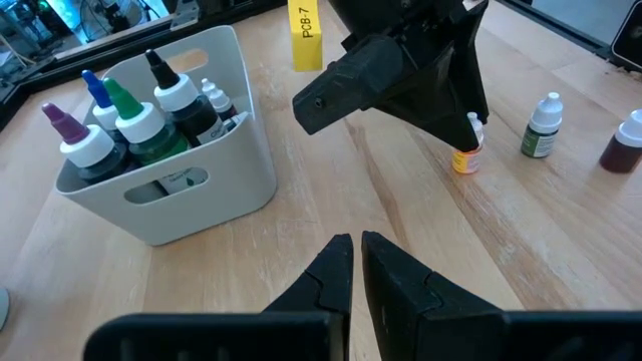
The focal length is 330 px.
**Question:** Please report the up or down distance, in the wrist camera image, between the gripper's pointing line and the white cap @ <87, 151>. (Unit: mm)
**Answer:** 5 millimetres up

**Question:** Current distance from fingertips to the green bottle @ <156, 141>?
Options: 390 millimetres | 113 millimetres | 258 millimetres | 171 millimetres
**Answer:** 171 millimetres

**Question:** From the tips of the fingers, how far forward along the approach axis is the small bottle @ <545, 123>?
Options: 80 millimetres | 120 millimetres | 53 millimetres
**Answer:** 120 millimetres

**Question:** How far in the gripper's pointing direction does the white cap @ <87, 151> lie beyond the fingertips?
Options: 226 millimetres | 104 millimetres
**Answer:** 104 millimetres

